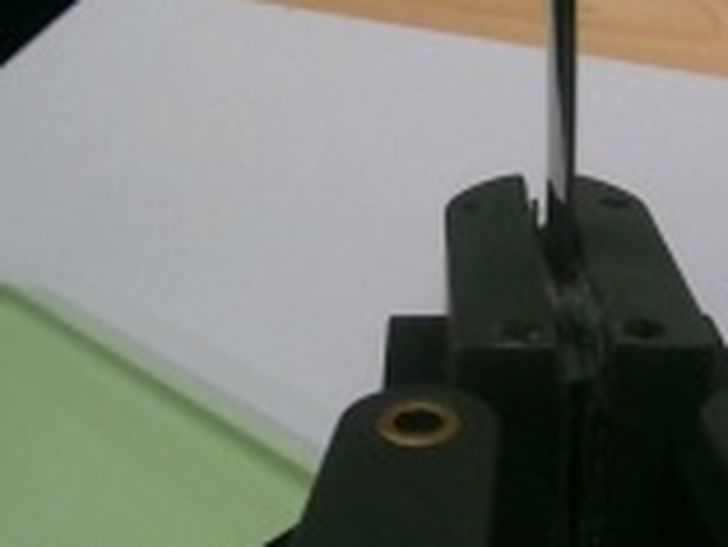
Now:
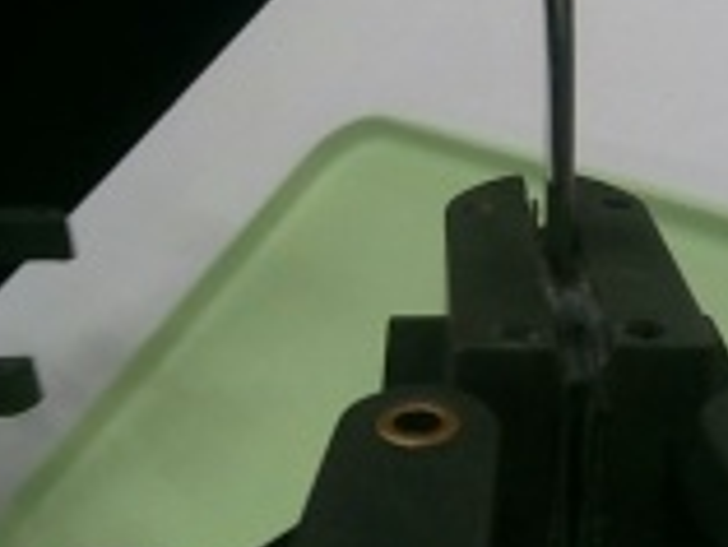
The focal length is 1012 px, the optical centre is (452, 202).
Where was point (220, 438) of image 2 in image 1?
out of view
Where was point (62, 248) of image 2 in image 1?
out of view
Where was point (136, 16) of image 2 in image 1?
out of view
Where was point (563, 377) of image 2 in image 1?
on the gripper
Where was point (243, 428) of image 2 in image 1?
out of view
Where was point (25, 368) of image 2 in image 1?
out of view
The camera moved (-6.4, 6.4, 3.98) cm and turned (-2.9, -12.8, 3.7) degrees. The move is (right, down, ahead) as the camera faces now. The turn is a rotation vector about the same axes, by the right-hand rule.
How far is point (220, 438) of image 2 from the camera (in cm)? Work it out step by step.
Match in image 1: out of view, so can't triangulate
Depth: about 40.7 cm
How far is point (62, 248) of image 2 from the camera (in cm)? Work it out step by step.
Match in image 1: out of view, so can't triangulate
Depth: about 42.2 cm
